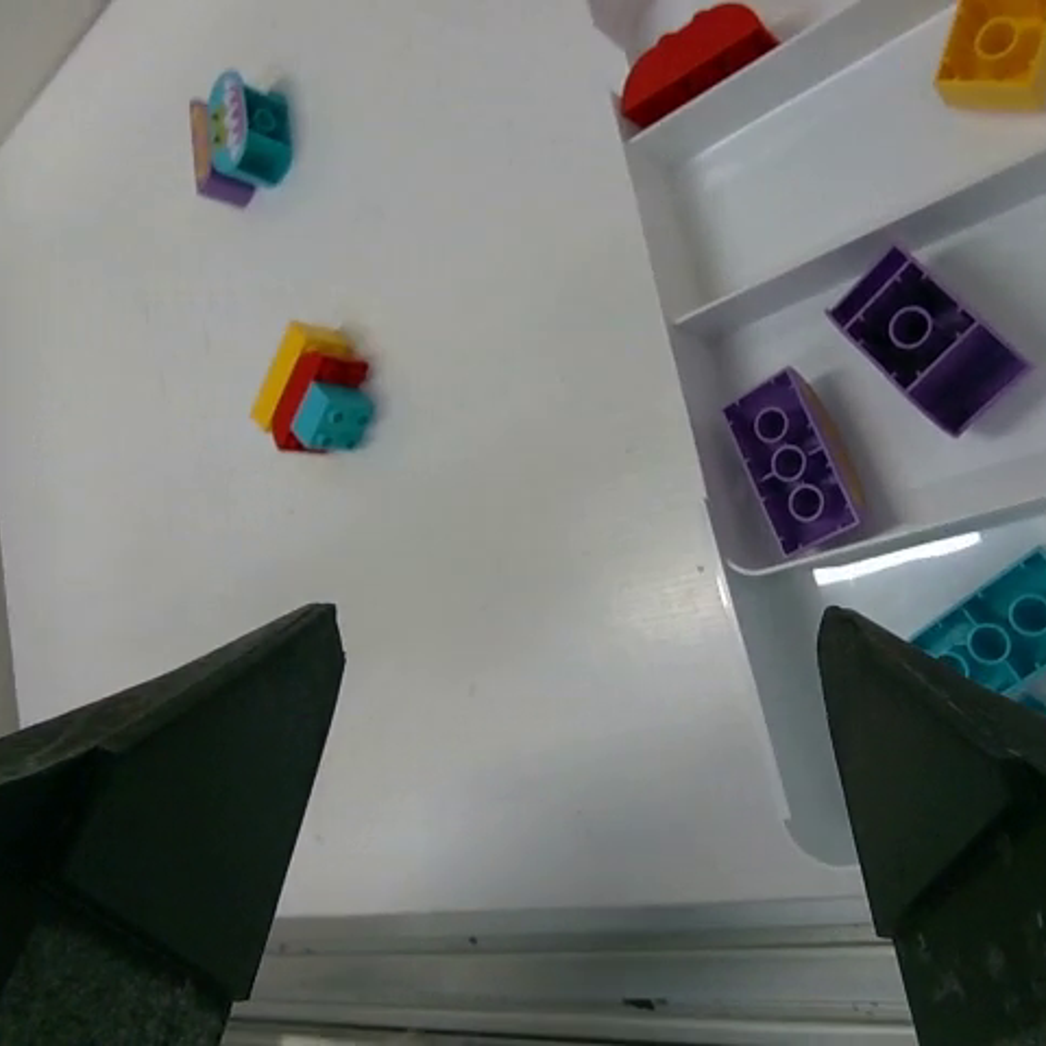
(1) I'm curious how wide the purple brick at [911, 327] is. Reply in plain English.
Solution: Best guess: 31 mm.
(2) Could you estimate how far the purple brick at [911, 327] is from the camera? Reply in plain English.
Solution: It's 273 mm away.
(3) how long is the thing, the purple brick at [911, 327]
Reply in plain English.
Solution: About 62 mm.
